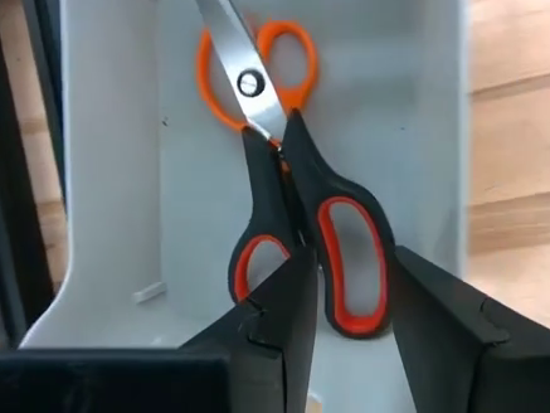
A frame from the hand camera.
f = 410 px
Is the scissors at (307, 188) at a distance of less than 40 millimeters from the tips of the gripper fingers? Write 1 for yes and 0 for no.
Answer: 0
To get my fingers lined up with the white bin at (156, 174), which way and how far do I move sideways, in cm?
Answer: left 8.9 centimeters
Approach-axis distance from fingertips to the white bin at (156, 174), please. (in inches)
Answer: 3.7 inches
